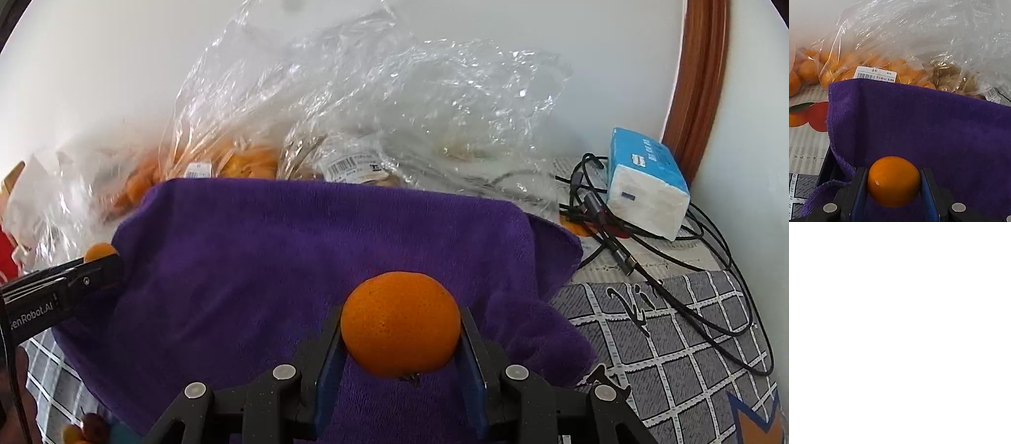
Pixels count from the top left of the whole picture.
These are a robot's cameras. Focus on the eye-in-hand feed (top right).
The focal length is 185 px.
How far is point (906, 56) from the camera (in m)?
0.26
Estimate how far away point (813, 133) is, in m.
0.20
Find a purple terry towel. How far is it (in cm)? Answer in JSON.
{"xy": [957, 133], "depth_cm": 21.9}
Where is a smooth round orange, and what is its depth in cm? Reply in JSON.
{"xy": [894, 181], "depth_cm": 10.2}
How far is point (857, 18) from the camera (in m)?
0.23
